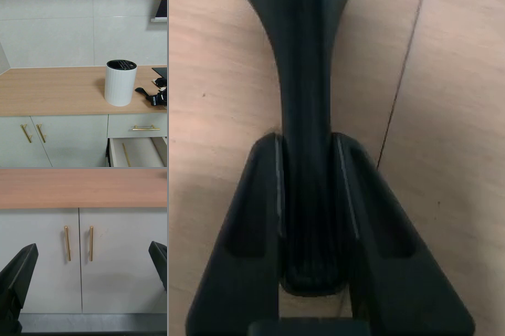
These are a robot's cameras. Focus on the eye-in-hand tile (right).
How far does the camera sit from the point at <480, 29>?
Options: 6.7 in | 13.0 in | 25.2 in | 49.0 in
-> 6.7 in
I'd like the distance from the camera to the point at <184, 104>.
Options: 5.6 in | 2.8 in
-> 5.6 in
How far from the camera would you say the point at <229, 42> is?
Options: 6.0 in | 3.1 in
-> 6.0 in
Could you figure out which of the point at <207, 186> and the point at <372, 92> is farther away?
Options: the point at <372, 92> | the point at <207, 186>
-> the point at <372, 92>
